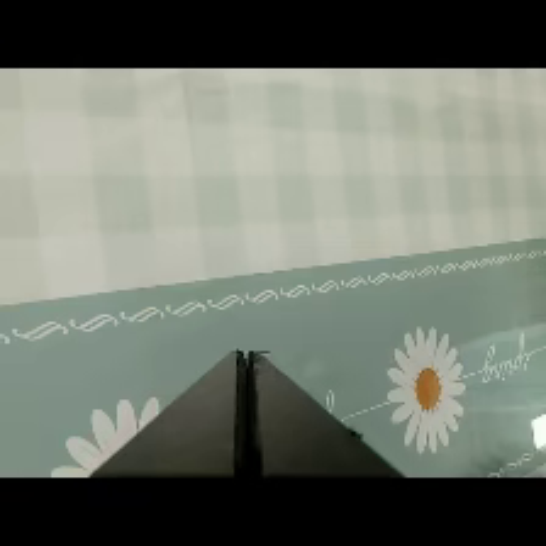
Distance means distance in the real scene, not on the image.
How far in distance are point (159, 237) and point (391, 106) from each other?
29.1cm

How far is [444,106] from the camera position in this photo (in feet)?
2.035

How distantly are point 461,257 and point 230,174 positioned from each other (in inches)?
11.79

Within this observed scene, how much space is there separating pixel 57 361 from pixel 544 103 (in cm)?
68.7

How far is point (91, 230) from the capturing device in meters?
0.378

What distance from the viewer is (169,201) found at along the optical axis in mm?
414

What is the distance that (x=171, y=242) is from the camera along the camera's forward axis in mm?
413

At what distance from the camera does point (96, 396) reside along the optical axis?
372mm

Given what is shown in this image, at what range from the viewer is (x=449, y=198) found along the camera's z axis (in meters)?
0.614

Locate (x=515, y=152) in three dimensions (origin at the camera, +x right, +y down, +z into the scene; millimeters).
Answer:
(311, -155, 698)

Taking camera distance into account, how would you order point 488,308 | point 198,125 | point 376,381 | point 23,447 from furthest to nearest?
point 488,308 > point 376,381 > point 198,125 > point 23,447

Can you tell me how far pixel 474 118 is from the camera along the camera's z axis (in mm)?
651

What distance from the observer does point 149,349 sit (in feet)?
1.302

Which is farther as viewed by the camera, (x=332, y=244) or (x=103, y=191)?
(x=332, y=244)

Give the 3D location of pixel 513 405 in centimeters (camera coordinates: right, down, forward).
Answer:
(29.1, 13.9, 65.8)

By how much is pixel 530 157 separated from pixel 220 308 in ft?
1.615

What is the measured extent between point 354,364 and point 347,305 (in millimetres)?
52

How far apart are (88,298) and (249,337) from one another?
12.9 centimetres

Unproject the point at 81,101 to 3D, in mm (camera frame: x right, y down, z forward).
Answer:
(-112, -118, 381)

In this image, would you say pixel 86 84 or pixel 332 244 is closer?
pixel 86 84

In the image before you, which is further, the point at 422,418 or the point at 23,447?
the point at 422,418

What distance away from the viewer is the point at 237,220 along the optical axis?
1.470 ft

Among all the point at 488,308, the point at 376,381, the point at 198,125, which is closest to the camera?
the point at 198,125
